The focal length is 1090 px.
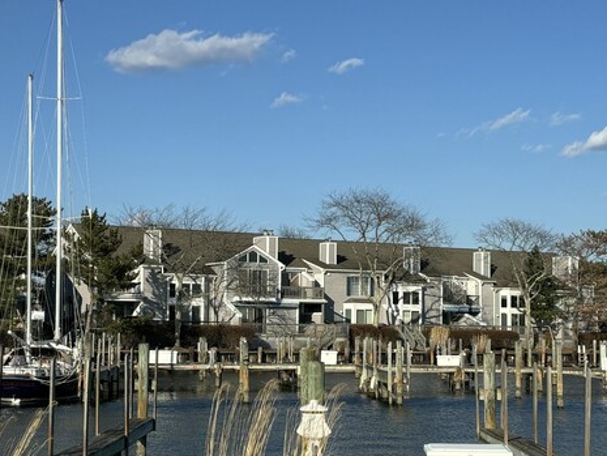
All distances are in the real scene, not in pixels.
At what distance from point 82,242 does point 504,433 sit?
183 ft

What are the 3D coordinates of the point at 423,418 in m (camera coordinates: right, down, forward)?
(4.76, 7.55, 43.18)

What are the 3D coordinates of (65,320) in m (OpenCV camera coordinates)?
(-11.69, 4.56, 53.45)

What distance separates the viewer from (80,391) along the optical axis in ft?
158

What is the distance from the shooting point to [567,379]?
7121 cm

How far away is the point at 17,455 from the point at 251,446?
3.31 metres

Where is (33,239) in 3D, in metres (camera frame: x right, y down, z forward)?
(-14.23, 0.62, 57.28)

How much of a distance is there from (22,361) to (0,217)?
88.9 feet

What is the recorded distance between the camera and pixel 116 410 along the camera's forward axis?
46465 millimetres

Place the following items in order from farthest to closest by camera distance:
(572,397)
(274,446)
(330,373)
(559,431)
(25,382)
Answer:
(330,373)
(572,397)
(25,382)
(559,431)
(274,446)

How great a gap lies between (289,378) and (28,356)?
751 inches

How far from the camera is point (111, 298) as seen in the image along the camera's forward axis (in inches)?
3088

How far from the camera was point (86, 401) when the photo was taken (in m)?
22.1

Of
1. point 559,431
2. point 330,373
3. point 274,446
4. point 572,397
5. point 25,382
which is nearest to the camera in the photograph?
point 274,446

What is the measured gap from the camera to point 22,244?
6890 cm

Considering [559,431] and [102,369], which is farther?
[102,369]

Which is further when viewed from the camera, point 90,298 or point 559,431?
point 90,298

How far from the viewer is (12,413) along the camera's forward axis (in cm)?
4298

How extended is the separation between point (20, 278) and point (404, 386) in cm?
2637

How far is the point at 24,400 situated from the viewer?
45.9 m

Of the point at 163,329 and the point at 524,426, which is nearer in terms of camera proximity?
the point at 524,426

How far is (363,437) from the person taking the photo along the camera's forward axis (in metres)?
35.7

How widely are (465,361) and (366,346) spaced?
9.50 m
